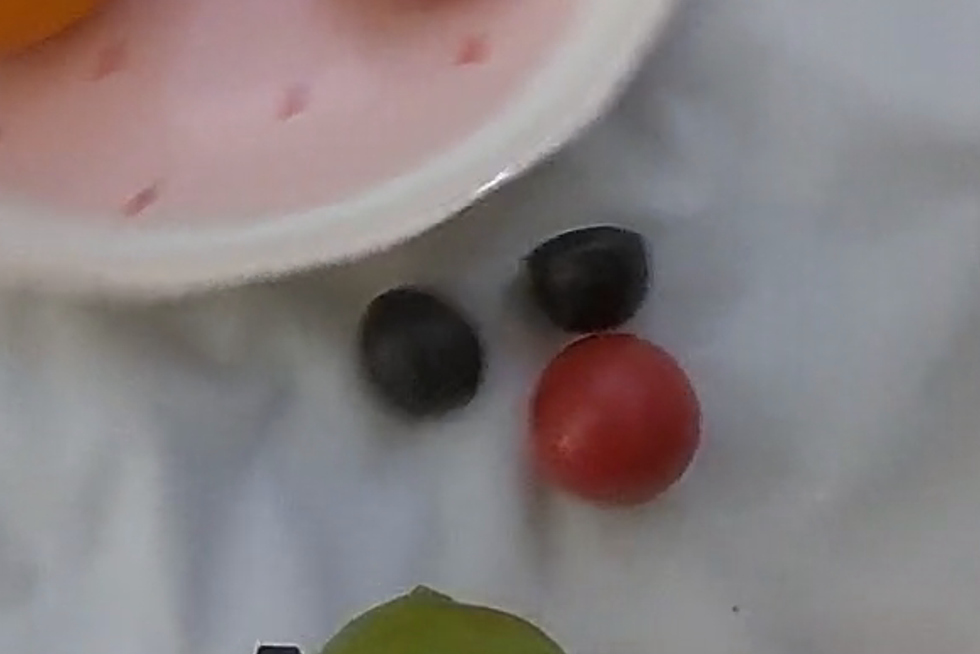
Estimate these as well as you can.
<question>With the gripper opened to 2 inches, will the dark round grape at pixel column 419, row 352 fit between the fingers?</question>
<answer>yes</answer>
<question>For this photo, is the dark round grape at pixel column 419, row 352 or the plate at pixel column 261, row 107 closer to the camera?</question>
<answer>dark round grape</answer>
